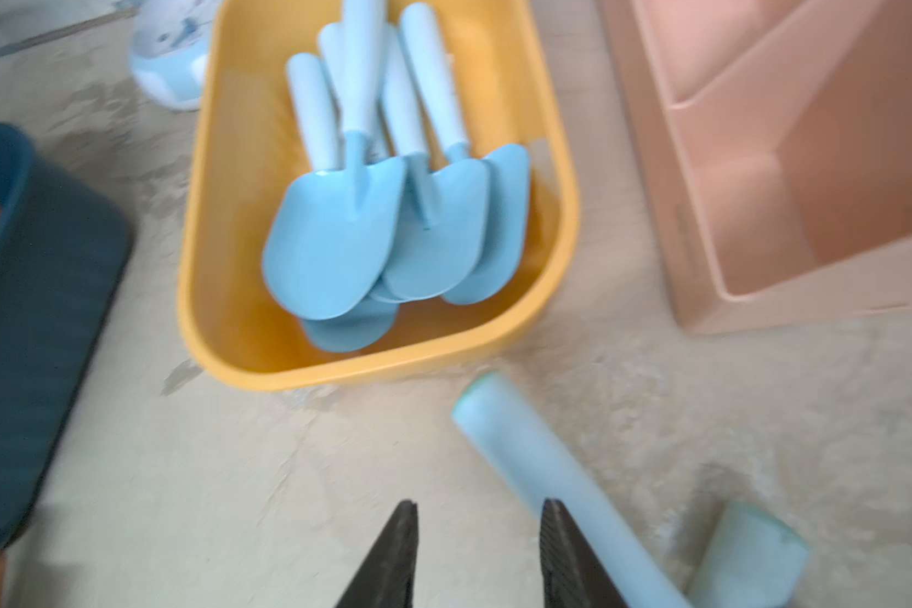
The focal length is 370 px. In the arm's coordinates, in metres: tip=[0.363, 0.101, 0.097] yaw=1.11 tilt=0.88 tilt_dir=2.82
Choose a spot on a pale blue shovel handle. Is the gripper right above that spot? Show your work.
Pale blue shovel handle: pixel (526, 450)
Going straight down, the gripper lands at: (508, 513)
Gap right in the picture ≈ 0.011 m
Gap up in the picture ≈ 0.020 m
Picture right, in the arm's axes = (cos(yaw), sin(yaw)) = (cos(1.11), sin(1.11)) = (0.445, 0.896)
Picture up, in the arm's axes = (-sin(yaw), cos(yaw)) = (-0.896, 0.445)
Move = gap right × picture right + gap up × picture up = 0.011 × (0.445, 0.896) + 0.020 × (-0.896, 0.445) = (-0.013, 0.019) m
Target = tip + move = (0.363, 0.101) + (-0.013, 0.019) = (0.350, 0.120) m
Length of the move = √((-0.013)² + 0.019²) = 0.023 m
Lined up (within 0.02 m)? 0.023 ≥ 0.02, so no
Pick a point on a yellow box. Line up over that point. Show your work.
Yellow box: pixel (203, 221)
Going straight down, the gripper lands at: (508, 513)
Gap right in the picture ≈ -0.130 m
Gap up in the picture ≈ 0.111 m
Picture right, in the arm's axes = (cos(yaw), sin(yaw)) = (cos(1.11), sin(1.11)) = (0.445, 0.896)
Picture up, in the arm's axes = (-sin(yaw), cos(yaw)) = (-0.896, 0.445)
Move = gap right × picture right + gap up × picture up = -0.130 × (0.445, 0.896) + 0.111 × (-0.896, 0.445) = (-0.157, -0.067) m
Target = tip + move = (0.363, 0.101) + (-0.157, -0.067) = (0.206, 0.034) m
Length of the move = √((-0.157)² + (-0.067)²) = 0.171 m
Lined up before moving (within 0.02 m)? 0.171 ≥ 0.02, so no
